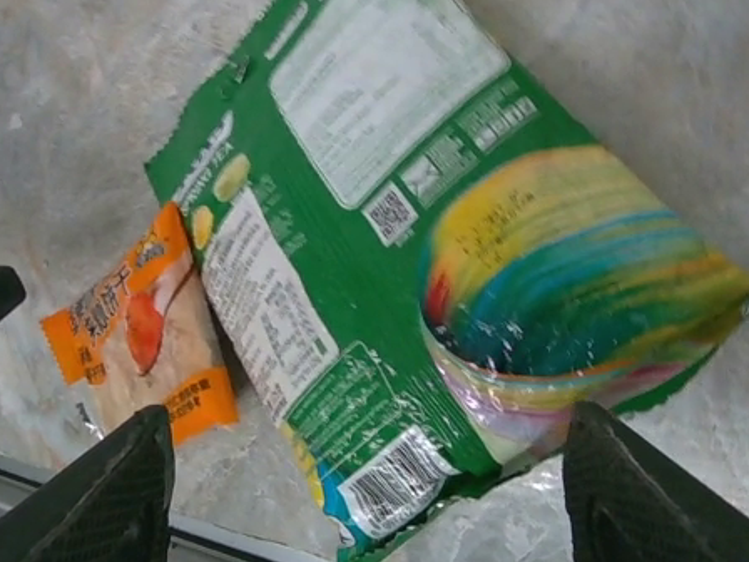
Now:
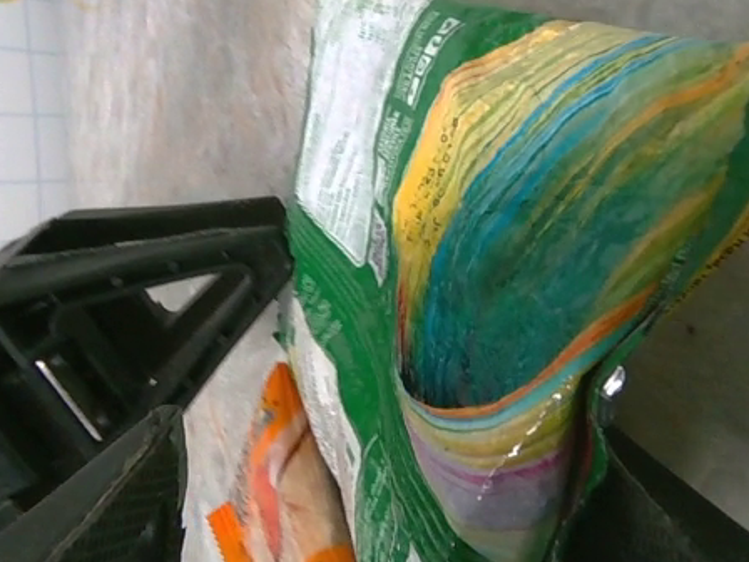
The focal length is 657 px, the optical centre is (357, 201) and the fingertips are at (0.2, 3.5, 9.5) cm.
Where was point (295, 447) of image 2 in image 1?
[183, 281]
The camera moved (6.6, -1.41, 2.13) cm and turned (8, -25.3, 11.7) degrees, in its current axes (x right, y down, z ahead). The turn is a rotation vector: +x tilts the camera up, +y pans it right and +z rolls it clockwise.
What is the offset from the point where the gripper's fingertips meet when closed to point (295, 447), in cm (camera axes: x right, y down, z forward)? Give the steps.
Match in image 1: (183, 281)
Lens distortion: small
Without the rotation = (183, 281) rotated by (-8, 25.3, -11.7) degrees = (506, 380)
Parallax in x = 506 - 295 = 211 px
Pixels from centre = 506 - 357 = 149 px
Depth = (focal length * move right - pixels from centre * move ahead) / parallax = (657 * 6.6 - 149 * 2.13) / 211 = (4336.2 - 317.37) / 211 = 4018.83 / 211 = 19.0 cm
Right of the camera = (x - centre x) * depth / focal length = (295 - 357) * 19.0 / 657 = -1.8 cm
Down from the camera = (y - centre y) * depth / focal length = (447 - 201) * 19.0 / 657 = 7.1 cm
Offset = (right, down, depth) - fingertips = (-1.8, 7.1, 19.0) - (0.2, 3.5, 9.5) = (-2.0, 3.6, 9.5) cm
Would the fingertips close on that exact spot? no
